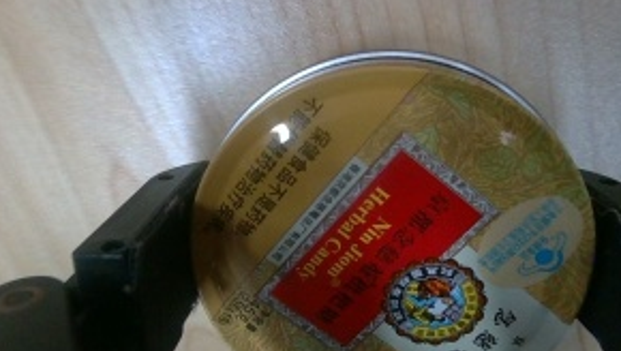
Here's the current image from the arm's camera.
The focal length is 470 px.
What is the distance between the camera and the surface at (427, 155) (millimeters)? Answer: 67 mm
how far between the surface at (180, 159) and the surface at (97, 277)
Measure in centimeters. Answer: 4.1 cm
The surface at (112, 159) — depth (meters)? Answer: 0.104 m
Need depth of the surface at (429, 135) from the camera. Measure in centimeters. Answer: 6.7 cm
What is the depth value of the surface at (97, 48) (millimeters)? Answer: 95 mm
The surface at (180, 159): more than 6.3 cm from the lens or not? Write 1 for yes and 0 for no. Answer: 1
